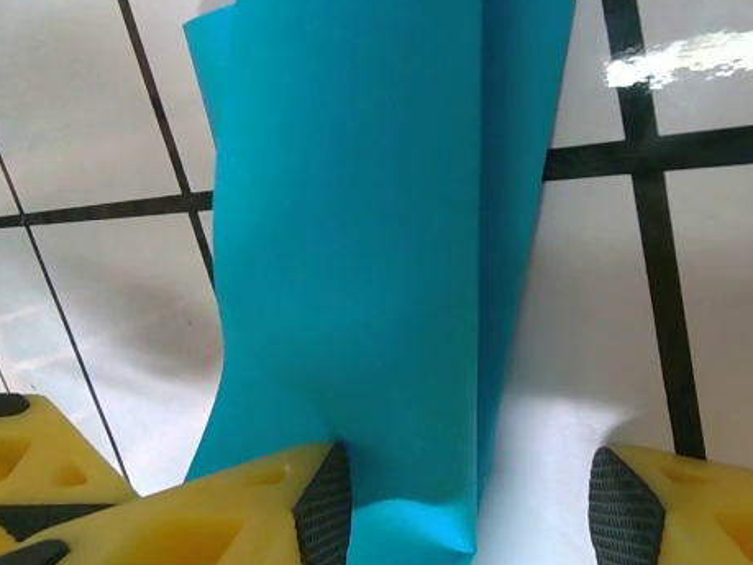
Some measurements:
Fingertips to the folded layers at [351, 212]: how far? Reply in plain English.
I estimate 4.5 cm.
